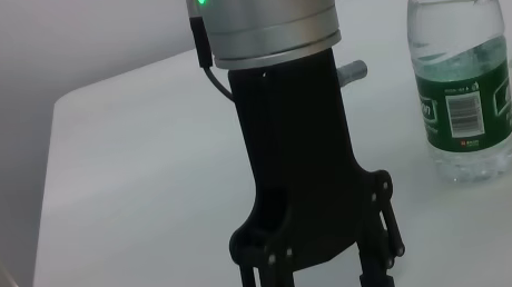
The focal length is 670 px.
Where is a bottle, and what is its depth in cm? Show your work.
Pixel: (456, 27)
Endpoints: (418, 82), (506, 65)
Size in pixels = √((506 − 418)² + (82 − 65)²) = 90 px
Real size ≈ 5.5 cm
Depth = focal length × real size ÷ size in pixels = 670 × 5.5 ÷ 90 = 40.9 cm
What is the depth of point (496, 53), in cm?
41.7
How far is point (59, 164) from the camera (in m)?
0.652
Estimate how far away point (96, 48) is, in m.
0.833
